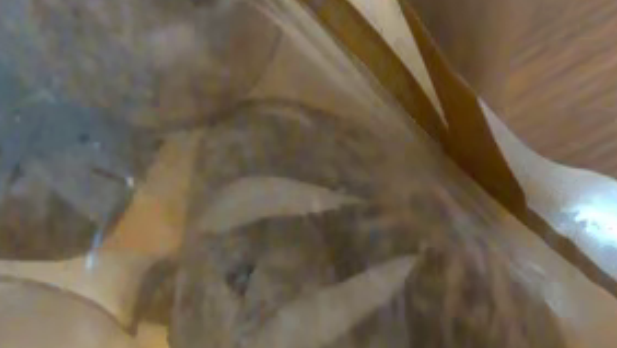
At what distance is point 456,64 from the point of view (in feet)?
0.450

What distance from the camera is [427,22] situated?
13.8 centimetres

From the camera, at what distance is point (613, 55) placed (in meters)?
0.123

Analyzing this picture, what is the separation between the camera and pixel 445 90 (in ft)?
0.448

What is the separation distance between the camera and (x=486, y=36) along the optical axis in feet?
0.436

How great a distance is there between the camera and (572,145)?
0.131 metres

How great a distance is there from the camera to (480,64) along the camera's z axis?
0.443 ft

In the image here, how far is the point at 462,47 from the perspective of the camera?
0.136m
